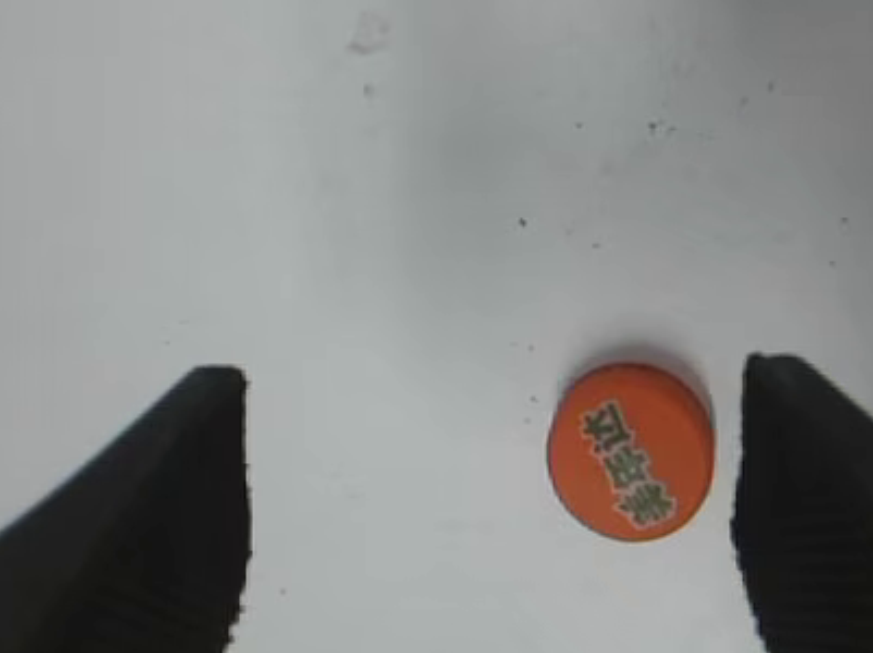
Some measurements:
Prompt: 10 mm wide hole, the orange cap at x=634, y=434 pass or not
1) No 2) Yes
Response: 1)

